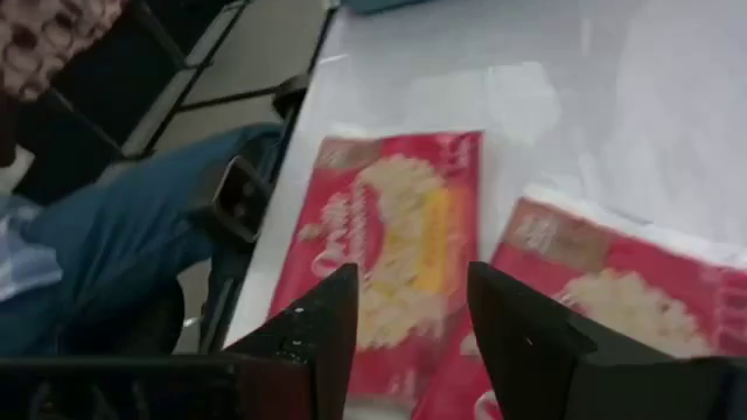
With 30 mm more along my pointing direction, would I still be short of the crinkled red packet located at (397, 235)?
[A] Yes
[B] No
A
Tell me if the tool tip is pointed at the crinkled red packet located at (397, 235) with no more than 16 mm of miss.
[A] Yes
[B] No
B
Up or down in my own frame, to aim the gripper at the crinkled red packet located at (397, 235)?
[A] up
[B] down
B
